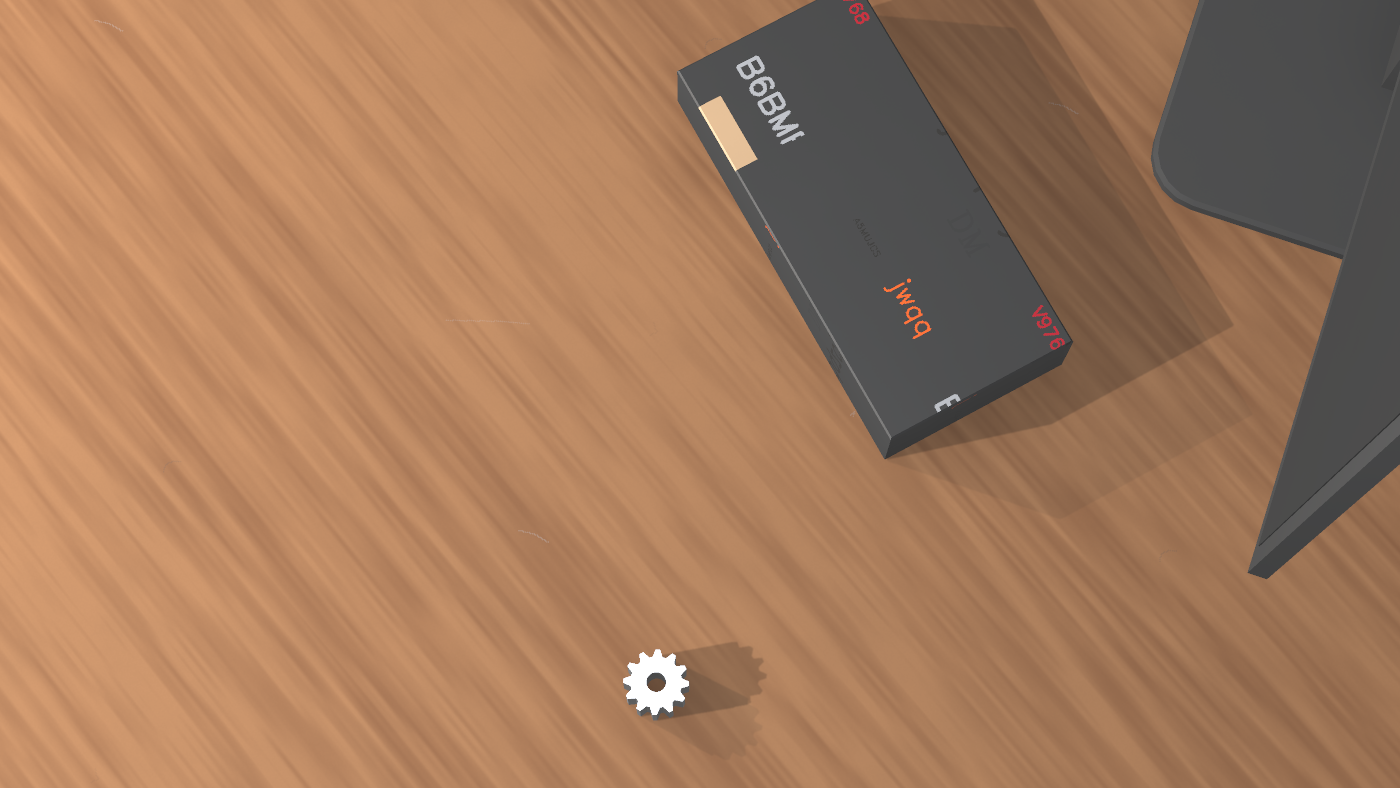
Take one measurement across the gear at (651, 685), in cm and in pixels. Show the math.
True span ≈ 2.4 cm
Opposite edges: (628, 690), (683, 679)
Apparent span = √((683 − 628)² + (690 − 679)²) = 56 px
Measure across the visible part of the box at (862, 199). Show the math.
True span ≈ 19.7 cm
Opposite edges: (763, 27), (982, 406)
Apparent span = √((982 − 763)² + (406 − 27)²) = 438 px
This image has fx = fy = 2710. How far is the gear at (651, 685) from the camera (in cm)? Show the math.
Depth = focal length × true span ÷ apparent span = 2710 × 2.4 ÷ 56 = 116.1 cm
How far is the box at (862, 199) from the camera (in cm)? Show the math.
Depth = focal length × true span ÷ apparent span = 2710 × 19.7 ÷ 438 = 121.9 cm
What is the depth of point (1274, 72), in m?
1.243
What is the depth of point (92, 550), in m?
1.199
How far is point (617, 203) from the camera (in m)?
1.238
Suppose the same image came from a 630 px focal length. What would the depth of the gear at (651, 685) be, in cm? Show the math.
Depth = focal length × true span ÷ apparent span = 630 × 2.4 ÷ 56 = 27.0 cm
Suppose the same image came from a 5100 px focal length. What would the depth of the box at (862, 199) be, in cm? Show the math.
Depth = focal length × true span ÷ apparent span = 5100 × 19.7 ÷ 438 = 229.4 cm
